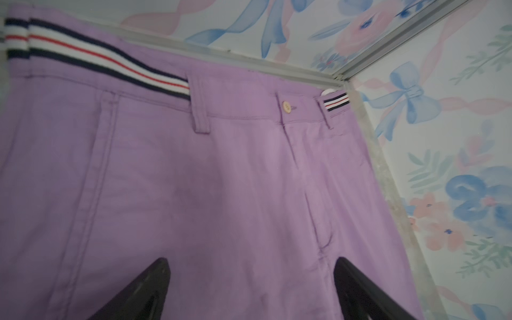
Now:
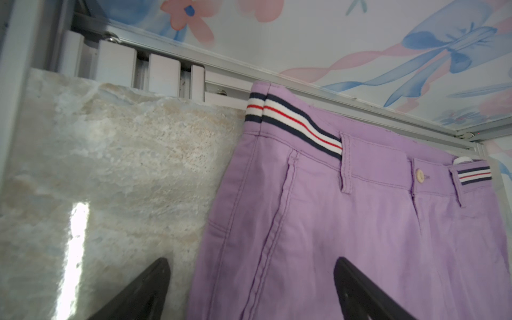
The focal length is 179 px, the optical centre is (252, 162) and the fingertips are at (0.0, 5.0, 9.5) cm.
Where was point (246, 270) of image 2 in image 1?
[44, 249]
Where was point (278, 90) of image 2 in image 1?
[50, 14]
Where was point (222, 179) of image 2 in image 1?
out of view
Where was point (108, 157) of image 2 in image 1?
out of view
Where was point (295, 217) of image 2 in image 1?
[124, 167]
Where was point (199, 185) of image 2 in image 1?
out of view
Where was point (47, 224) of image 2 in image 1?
out of view
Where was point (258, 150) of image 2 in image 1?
[32, 94]
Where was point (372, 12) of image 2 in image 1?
out of view
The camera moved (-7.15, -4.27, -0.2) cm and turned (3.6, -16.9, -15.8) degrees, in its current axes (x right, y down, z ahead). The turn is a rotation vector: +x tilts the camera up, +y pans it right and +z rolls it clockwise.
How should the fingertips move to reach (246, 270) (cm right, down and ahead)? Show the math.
Same point in image 1: (44, 249)
Lens distortion: small
With the camera's turn undone = (44, 249) rotated by (-3.6, 16.9, 15.8) degrees = (123, 199)
Shift in x = 123 - 246 = -123 px
Pixels from centre = 123 - 252 = -129 px
Depth = (focal length * move right - pixels from centre * move ahead) / shift = (179 * (-7.15) - (-129) * (-0.2)) / (-123) = (-1279.85 - 25.8) / (-123) = -1305.65 / (-123) = 10.6 cm
Right of the camera ~ -0.4 cm
Down from the camera ~ 5.9 cm
From the fingertips = (right, down, depth) - fingertips = (-0.4, 5.9, 10.6) - (0.0, 5.0, 9.5) = (-0.4, 0.9, 1.1) cm
Is that point where the fingertips would close? maybe
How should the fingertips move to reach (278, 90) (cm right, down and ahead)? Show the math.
Same point in image 1: (50, 14)
Lens distortion: small
With the camera's turn undone = (50, 14) rotated by (-3.6, 16.9, 15.8) degrees = (179, 27)
Shift in x = 179 - 278 = -99 px
Pixels from centre = 179 - 252 = -73 px
Depth = (focal length * move right - pixels from centre * move ahead) / shift = (179 * (-7.15) - (-73) * (-0.2)) / (-99) = (-1279.85 - 14.6) / (-99) = -1294.45 / (-99) = 13.1 cm
Right of the camera ~ 1.9 cm
Down from the camera ~ -4.9 cm
From the fingertips = (right, down, depth) - fingertips = (1.9, -4.9, 13.1) - (0.0, 5.0, 9.5) = (1.9, -9.9, 3.6) cm
Is that point where the fingertips would close? no
